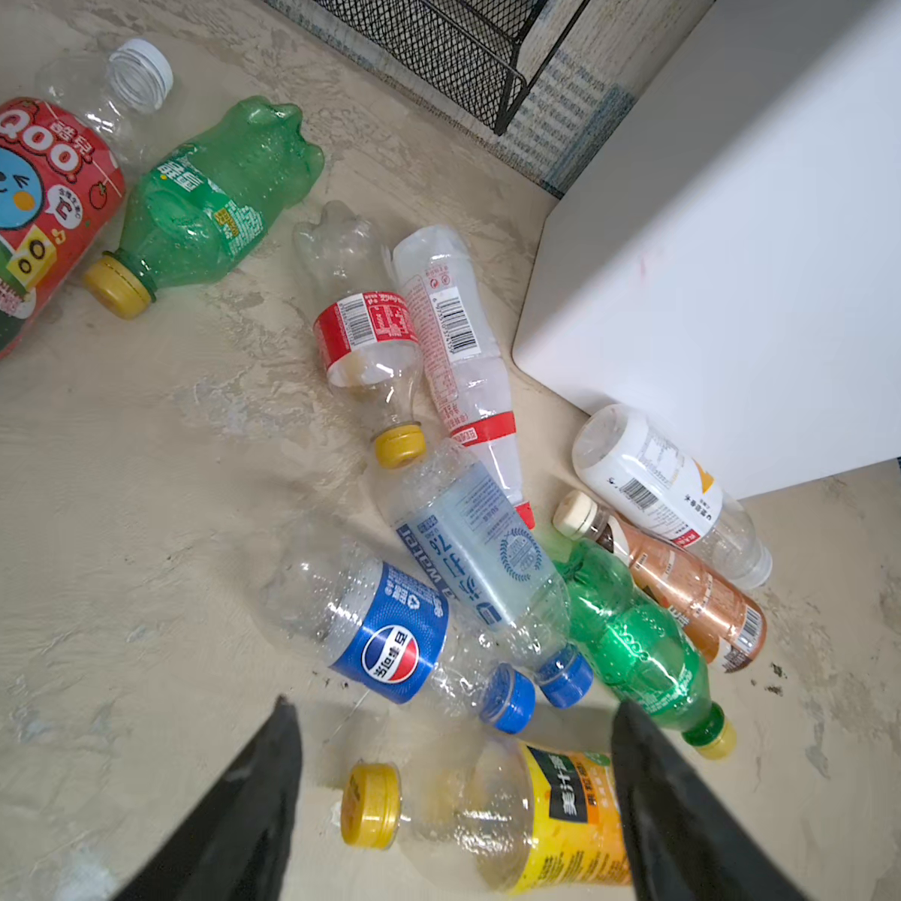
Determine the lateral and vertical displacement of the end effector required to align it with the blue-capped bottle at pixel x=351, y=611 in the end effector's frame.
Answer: left 0.051m / down 0.085m
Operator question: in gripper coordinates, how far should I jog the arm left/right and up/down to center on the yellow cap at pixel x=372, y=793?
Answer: left 0.039m / down 0.142m
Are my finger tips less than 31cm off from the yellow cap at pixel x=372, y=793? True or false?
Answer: true
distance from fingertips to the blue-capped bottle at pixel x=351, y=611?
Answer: 0.151m
